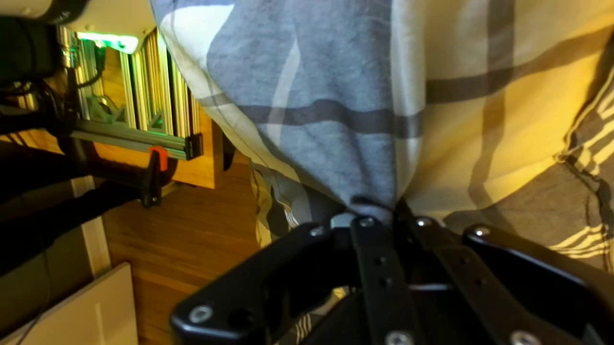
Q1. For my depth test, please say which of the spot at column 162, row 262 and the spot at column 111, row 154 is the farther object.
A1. spot at column 162, row 262

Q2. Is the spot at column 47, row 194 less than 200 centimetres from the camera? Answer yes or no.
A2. Yes

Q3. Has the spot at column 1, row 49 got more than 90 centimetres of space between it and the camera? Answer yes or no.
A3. No

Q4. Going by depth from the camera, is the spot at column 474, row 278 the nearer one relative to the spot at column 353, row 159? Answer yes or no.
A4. Yes

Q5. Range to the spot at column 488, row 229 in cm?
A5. 12.0

